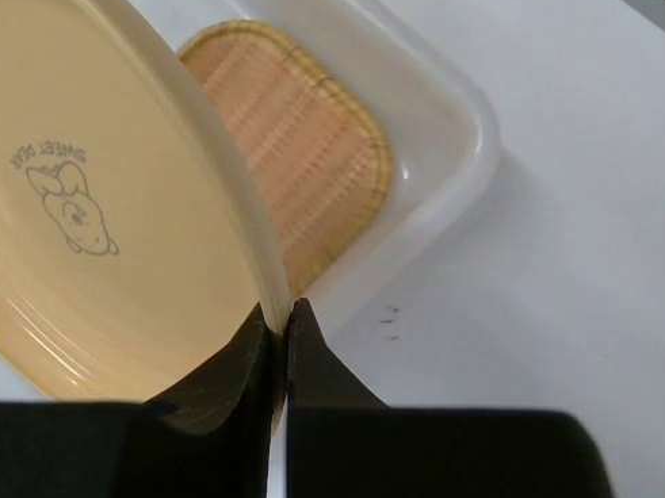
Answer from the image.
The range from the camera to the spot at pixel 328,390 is 8 centimetres.
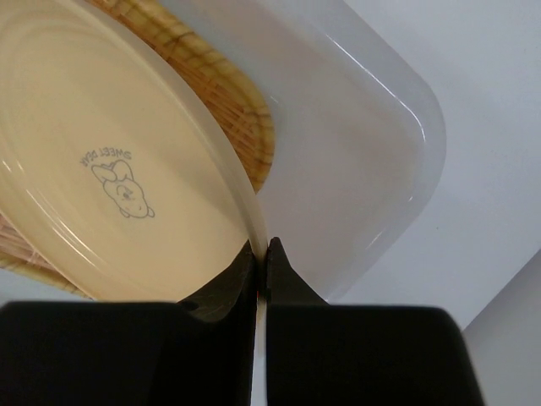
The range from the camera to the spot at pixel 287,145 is 27 centimetres.
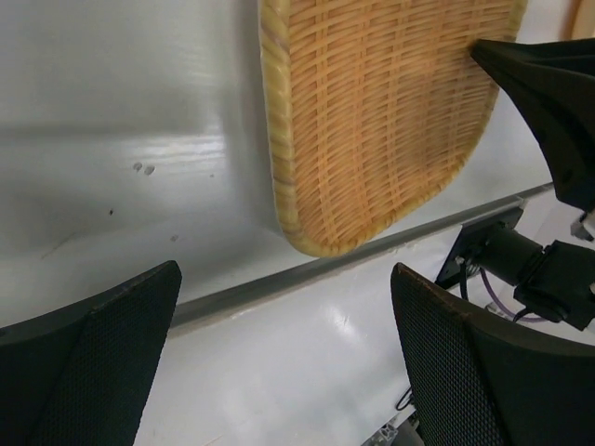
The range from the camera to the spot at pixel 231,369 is 25 centimetres.
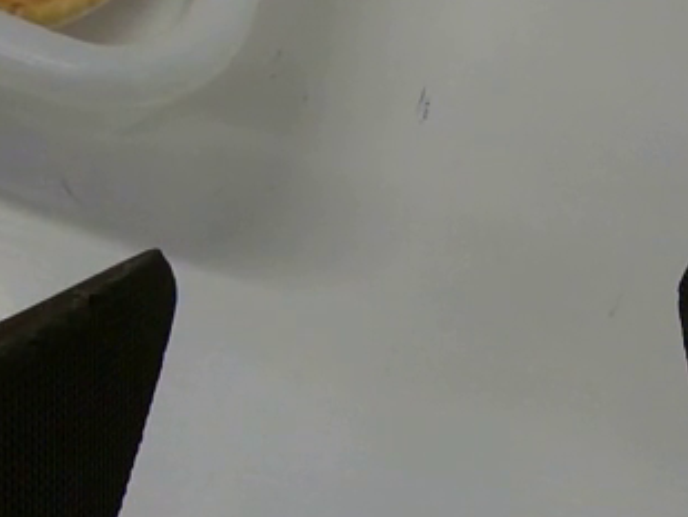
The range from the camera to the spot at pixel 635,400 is 40 centimetres.
